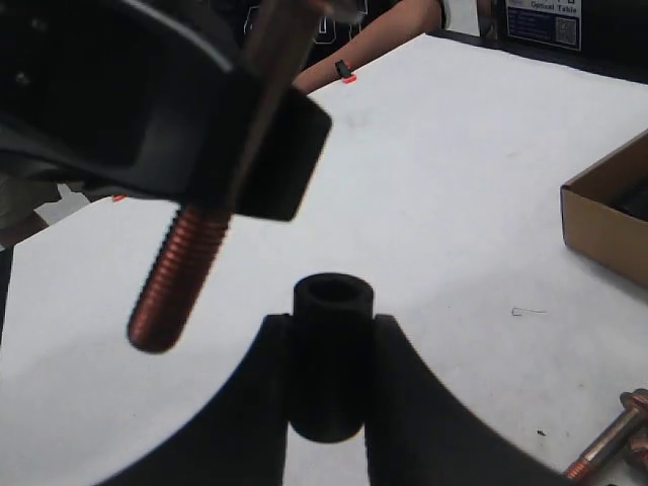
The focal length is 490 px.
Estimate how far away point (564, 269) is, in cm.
31.9
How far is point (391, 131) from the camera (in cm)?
52.9
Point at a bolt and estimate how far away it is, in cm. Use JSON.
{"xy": [609, 444], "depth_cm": 22.5}
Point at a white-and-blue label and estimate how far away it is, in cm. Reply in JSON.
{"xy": [552, 22], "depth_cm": 62.8}
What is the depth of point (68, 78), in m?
0.088
